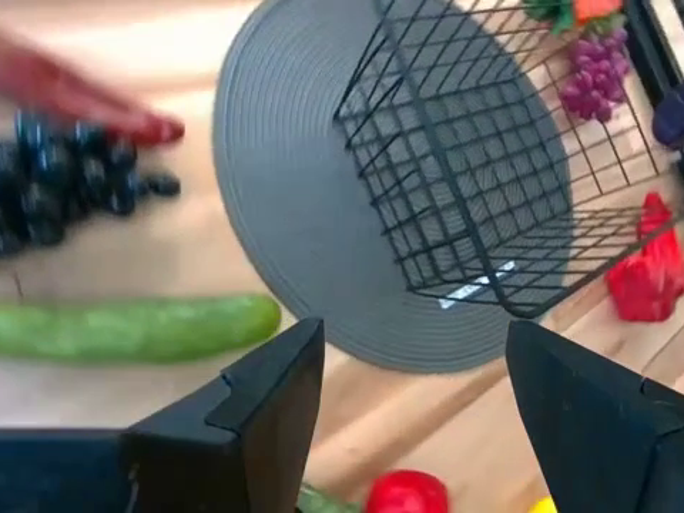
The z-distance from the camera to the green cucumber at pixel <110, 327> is 25 cm.
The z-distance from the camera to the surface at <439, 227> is 40 cm.
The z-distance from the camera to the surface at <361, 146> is 38 cm.
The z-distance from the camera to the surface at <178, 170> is 32 cm.
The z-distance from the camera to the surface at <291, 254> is 34 cm.
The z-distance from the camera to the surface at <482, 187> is 43 cm.
